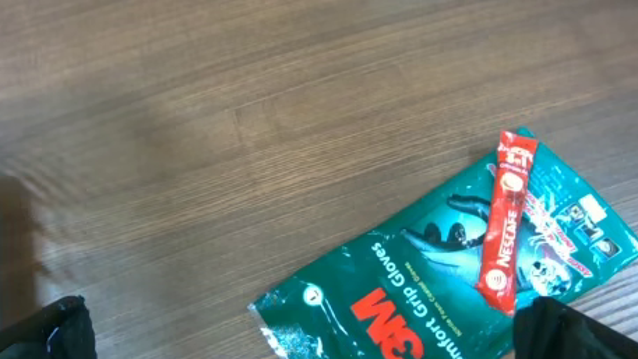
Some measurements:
Suppose I flip the picture like a mirror. Where does the red packet @ (x=497, y=282) land relative to the green foil pouch: left or right?
Answer: Left.
Seen from the camera, would moving rightward make the gripper's sideways miss of the green foil pouch worse?
Answer: No.
